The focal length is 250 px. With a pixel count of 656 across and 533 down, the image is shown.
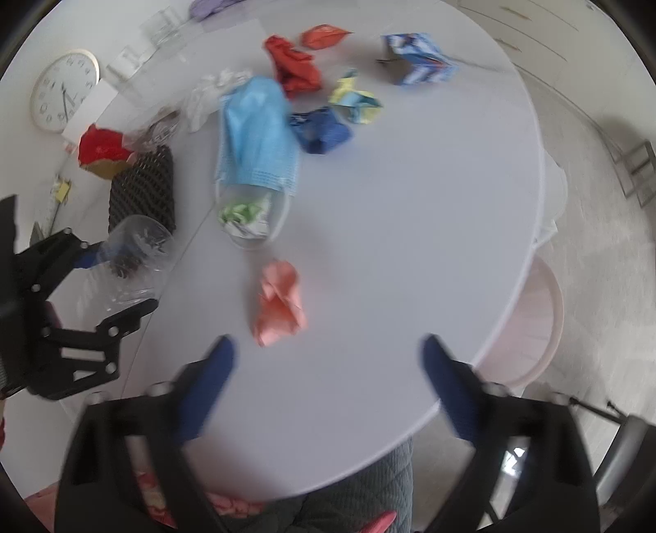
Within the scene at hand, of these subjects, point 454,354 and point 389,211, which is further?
point 389,211

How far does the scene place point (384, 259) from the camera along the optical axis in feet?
0.538

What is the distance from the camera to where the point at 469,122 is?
0.555ft

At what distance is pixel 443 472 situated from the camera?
0.702 meters

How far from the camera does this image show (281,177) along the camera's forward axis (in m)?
0.176

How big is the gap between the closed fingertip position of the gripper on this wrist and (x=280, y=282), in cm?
4.7

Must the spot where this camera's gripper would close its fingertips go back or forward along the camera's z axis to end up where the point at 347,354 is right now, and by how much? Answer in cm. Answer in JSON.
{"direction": "forward", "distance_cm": 2.9}

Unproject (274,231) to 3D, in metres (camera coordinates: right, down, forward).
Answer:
(-0.037, -0.028, 0.174)

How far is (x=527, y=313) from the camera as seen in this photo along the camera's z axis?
0.398 meters

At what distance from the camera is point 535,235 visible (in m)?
0.144

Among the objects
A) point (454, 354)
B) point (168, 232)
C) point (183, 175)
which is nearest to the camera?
point (454, 354)

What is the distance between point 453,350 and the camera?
0.145 m

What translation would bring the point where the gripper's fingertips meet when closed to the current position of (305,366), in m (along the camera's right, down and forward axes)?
(-0.016, 0.028, 0.032)

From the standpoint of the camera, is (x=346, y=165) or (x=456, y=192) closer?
(x=456, y=192)

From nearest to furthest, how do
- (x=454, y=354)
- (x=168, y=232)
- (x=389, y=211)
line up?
(x=454, y=354) < (x=389, y=211) < (x=168, y=232)

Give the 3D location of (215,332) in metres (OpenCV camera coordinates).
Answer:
(-0.087, 0.048, 0.179)

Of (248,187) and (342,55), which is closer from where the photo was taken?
(248,187)

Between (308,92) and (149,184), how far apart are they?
184 millimetres

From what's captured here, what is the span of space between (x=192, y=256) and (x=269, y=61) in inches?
10.25

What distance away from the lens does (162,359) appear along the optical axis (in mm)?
185

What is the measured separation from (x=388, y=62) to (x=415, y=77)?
0.050 meters

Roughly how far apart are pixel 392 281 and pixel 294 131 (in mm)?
137

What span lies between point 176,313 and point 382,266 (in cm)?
17.4

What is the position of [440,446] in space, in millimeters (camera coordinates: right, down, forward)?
(440, 679, 731)

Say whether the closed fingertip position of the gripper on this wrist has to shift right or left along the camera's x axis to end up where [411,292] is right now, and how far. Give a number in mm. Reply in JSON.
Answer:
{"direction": "right", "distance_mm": 53}

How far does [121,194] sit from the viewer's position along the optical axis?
0.207 meters

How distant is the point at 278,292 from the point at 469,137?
19.5cm
